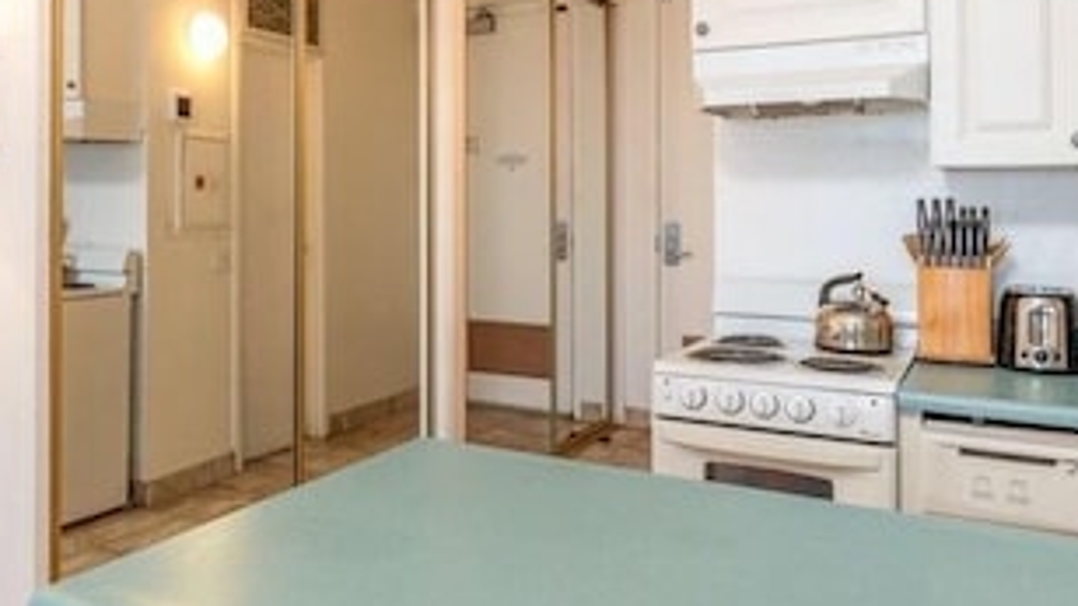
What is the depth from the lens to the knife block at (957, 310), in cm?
234.0
